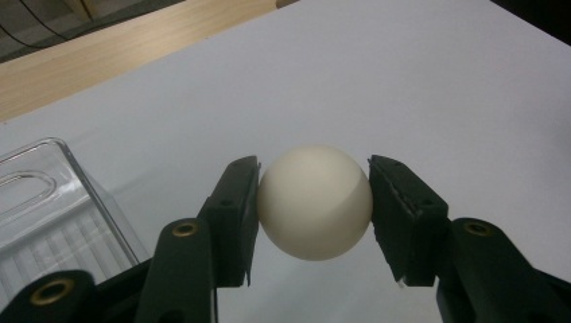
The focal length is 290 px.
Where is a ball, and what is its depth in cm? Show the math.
Position in the image: (315, 202)
Opposite edges: (315, 146), (315, 260)
Size in the image = 260 - 146 = 114 px
True size ~ 3.4 cm
Distance from the camera = focal length * true size / size in the image = 290 * 3.4 / 114 = 8.6 cm
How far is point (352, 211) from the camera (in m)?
0.084
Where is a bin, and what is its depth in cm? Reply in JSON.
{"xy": [50, 214], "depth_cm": 21.4}
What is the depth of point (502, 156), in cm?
30.0
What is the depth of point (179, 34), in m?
0.355
